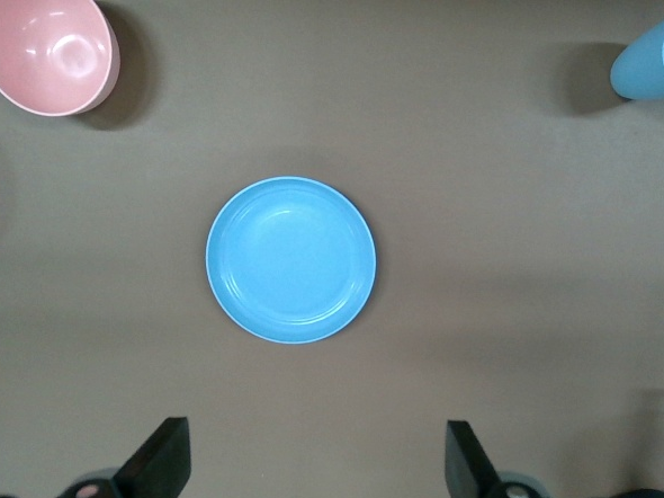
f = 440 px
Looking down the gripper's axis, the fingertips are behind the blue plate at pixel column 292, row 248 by 14 inches.
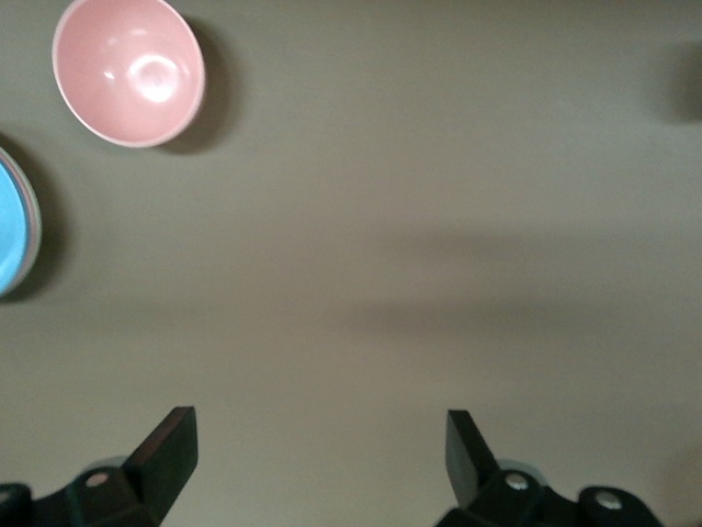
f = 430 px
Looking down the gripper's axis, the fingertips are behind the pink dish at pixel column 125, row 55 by 11 inches.
